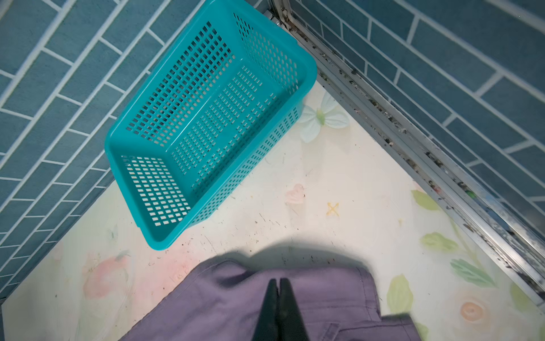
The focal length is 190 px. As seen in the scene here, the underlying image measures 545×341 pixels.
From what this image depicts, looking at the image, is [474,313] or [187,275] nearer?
[474,313]

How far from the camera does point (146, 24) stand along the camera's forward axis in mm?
336

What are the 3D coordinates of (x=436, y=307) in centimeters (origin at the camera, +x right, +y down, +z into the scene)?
(22.0, 16.7, 25.6)

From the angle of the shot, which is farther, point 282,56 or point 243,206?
point 243,206

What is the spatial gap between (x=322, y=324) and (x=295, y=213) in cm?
16.2

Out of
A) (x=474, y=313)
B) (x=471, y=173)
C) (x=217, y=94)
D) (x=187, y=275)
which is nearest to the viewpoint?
(x=474, y=313)

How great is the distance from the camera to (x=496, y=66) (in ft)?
0.545

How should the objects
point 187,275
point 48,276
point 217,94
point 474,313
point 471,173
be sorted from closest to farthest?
1. point 474,313
2. point 471,173
3. point 187,275
4. point 217,94
5. point 48,276

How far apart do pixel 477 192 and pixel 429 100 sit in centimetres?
16.0

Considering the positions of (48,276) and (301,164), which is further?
(48,276)

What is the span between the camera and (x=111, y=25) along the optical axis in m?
0.310

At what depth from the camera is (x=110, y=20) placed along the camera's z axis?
306 millimetres

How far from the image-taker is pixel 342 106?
0.347 metres

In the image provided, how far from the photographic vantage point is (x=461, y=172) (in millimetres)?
306

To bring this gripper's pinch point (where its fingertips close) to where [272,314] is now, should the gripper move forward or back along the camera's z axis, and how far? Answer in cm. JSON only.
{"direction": "back", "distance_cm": 2.5}

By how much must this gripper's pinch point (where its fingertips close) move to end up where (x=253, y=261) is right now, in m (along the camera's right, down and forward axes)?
(-0.037, 0.098, 0.254)

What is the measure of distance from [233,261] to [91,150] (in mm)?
414

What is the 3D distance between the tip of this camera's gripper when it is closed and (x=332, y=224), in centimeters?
24.2

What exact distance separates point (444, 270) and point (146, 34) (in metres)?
0.592

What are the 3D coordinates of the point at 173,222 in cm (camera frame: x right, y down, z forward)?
(-18.5, 8.3, 35.6)

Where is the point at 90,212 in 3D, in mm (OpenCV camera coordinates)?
(-510, 98, 531)

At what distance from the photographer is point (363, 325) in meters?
0.280

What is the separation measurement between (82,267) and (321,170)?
663 millimetres

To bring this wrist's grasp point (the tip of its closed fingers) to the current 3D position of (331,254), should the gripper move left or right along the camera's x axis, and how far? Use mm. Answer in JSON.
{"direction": "right", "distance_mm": 94}

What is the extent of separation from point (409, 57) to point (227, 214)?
1.206ft

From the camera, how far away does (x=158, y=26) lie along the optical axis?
0.348 m

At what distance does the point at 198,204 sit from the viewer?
0.278 m
